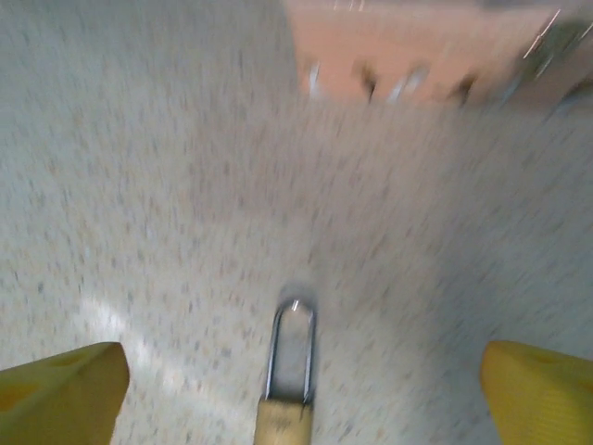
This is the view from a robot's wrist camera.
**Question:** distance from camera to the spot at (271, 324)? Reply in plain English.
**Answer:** It's 21.0 cm away.

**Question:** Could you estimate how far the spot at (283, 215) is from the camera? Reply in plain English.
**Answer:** Estimated at 21.9 cm.

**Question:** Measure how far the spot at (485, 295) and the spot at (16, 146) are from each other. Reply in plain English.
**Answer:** Somewhere around 31.1 cm.

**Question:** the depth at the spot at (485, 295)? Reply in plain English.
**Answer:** 20.3 cm.

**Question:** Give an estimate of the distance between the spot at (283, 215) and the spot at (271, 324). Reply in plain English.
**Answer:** Straight line: 6.4 cm.

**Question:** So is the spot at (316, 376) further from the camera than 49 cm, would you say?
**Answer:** No.

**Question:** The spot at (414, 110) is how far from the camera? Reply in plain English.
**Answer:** Maybe 22.3 cm.

